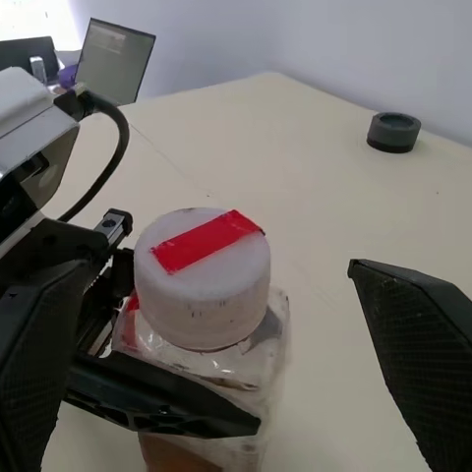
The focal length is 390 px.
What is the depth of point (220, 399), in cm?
11.6
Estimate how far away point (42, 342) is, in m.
0.072
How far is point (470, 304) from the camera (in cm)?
7.1
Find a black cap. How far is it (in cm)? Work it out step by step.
Location: (393, 132)
Edges: (371, 125), (415, 139)
Apparent size = √((415 − 371)² + (139 − 125)²) = 46 px
True size ≈ 6.1 cm
Distance from the camera = focal length × true size ÷ apparent size = 390 × 6.1 ÷ 46 = 51.7 cm
